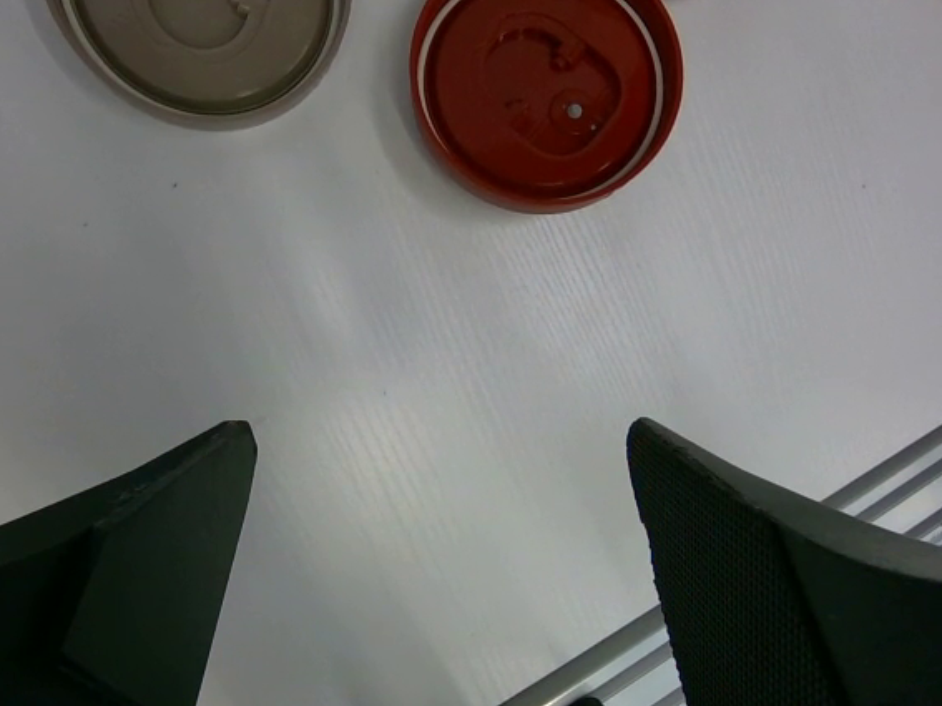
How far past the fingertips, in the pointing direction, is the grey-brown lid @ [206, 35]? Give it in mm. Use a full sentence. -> In the gripper's forward direction, the gap from the tips to the grey-brown lid @ [206, 35] measures 185 mm.
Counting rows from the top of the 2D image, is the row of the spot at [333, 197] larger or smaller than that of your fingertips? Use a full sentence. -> The row number is smaller for the spot at [333, 197].
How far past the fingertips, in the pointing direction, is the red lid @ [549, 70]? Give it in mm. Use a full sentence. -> In the gripper's forward direction, the gap from the tips to the red lid @ [549, 70] measures 199 mm.
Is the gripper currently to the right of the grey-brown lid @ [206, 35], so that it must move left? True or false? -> True.
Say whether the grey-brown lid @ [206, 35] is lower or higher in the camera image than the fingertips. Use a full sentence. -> In the camera image, the grey-brown lid @ [206, 35] appears higher than the fingertips.
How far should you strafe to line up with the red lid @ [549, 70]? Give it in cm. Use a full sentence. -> In the left-right direction, the red lid @ [549, 70] is displaced from the claw by 5.0 cm right.
